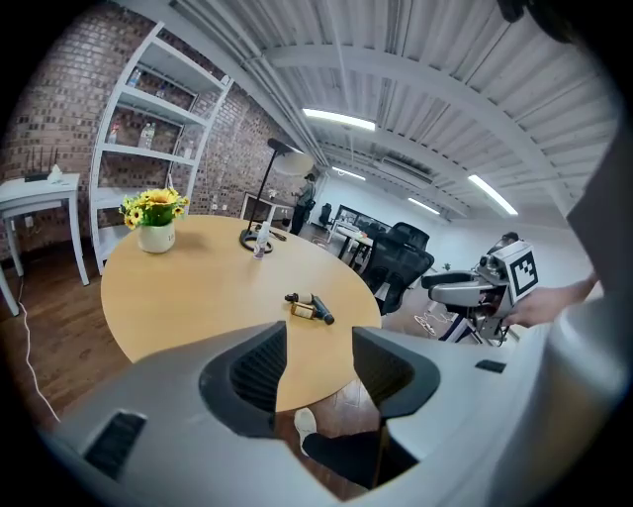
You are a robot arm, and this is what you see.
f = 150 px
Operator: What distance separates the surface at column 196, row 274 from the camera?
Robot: 32.7 cm
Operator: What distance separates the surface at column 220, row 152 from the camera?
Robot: 187.4 cm
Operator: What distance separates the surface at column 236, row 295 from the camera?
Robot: 33.6 cm
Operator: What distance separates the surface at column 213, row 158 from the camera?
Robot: 182.4 cm
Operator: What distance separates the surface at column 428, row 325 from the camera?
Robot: 206.0 cm
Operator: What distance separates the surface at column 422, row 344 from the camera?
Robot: 6.5 cm
